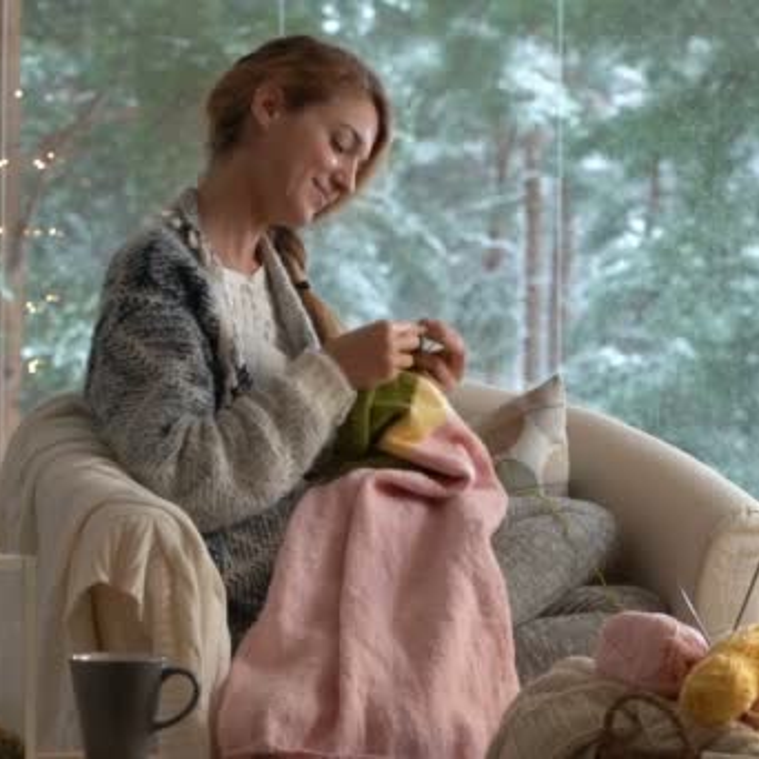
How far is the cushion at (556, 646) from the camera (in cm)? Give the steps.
Opposite edges: (515, 656), (612, 614)
Real size ≈ 12.9 cm
Size in pixels = √((612 - 515)² + (656 - 614)²) = 106 px
Focal length ≈ 2140 px
Depth = focal length · real size / size in pixels = 2140 · 12.9 / 106 = 260.4 cm
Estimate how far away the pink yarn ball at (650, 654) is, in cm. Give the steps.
Opposite edges: (604, 623), (696, 662)
Real size ≈ 8.4 cm
Size in pixels = √((696 - 604)² + (662 - 623)²) = 100 px
Depth = focal length · real size / size in pixels = 2140 · 8.4 / 100 = 179.8 cm
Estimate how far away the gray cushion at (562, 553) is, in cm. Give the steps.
Opposite edges: (516, 496), (517, 626)
Real size ≈ 16.6 cm
Size in pixels = √((517 - 516)² + (626 - 496)²) = 130 px
Depth = focal length · real size / size in pixels = 2140 · 16.6 / 130 = 273.3 cm
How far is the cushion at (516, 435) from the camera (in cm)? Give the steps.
Opposite edges: (553, 374), (553, 495)
Real size ≈ 16.9 cm
Size in pixels = 495 - 374 = 121 px
Depth = focal length · real size / size in pixels = 2140 · 16.9 / 121 = 298.9 cm
